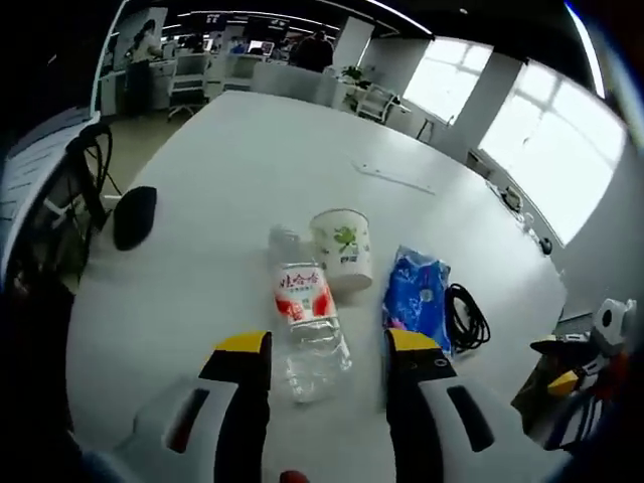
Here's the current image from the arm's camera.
For the paper cup near x=342, y=248 and the flat white strip near x=394, y=177, which is farther from the camera? -> the flat white strip
Based on this photo, what's the distance between the blue tissue pack near x=416, y=295 and the white table near x=242, y=171 in centimetres? -> 32.8 cm
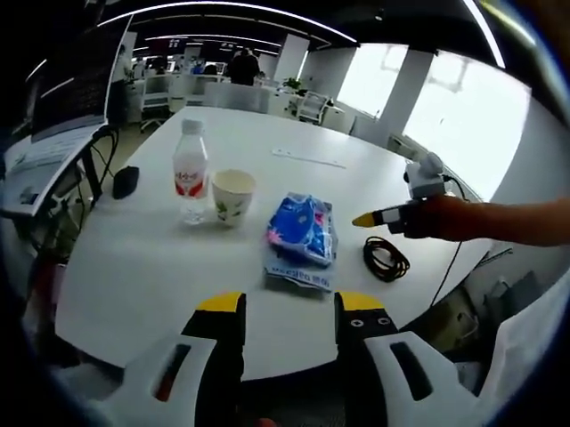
For the spot at pixel x=277, y=202 and the white worktop near x=134, y=266, which is farther from the camera? -> the spot at pixel x=277, y=202
Based on this photo, what's the distance between the white worktop near x=134, y=266 and the spot at pixel x=429, y=204 in centimetres? -> 45.9 cm
